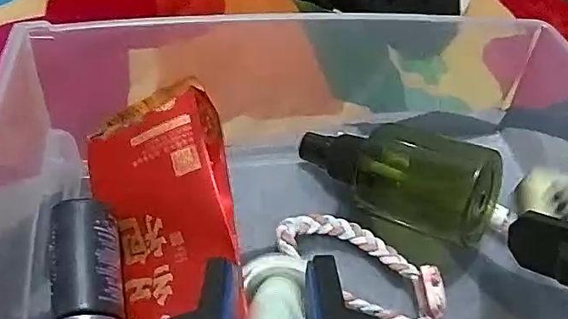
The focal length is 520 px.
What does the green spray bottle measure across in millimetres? I'd say 39mm.
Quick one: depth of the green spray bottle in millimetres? Approximately 201mm.
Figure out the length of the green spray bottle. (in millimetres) Estimated 90mm.
